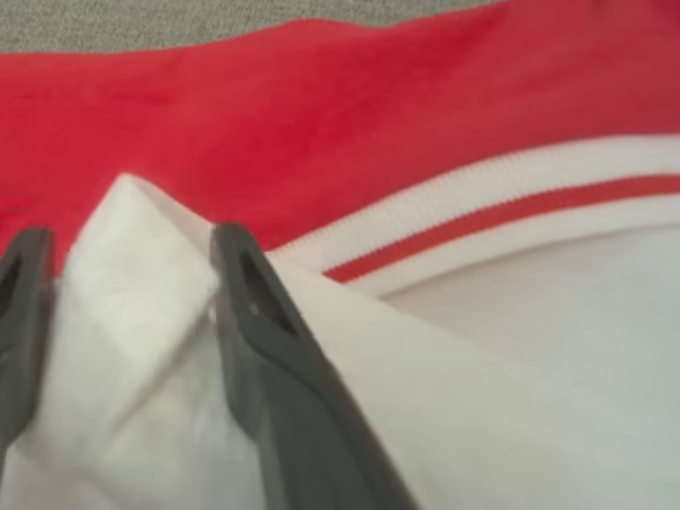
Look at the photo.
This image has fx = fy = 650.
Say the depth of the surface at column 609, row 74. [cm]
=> The camera is 14.1cm from the surface at column 609, row 74.
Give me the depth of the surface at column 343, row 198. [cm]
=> Depth: 13.0cm.
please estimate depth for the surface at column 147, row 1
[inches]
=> It's 6.1in away.
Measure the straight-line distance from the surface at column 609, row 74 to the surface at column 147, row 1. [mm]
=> My estimate is 105mm.
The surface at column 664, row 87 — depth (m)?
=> Somewhere near 0.140m.
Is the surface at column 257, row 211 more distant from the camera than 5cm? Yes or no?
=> yes
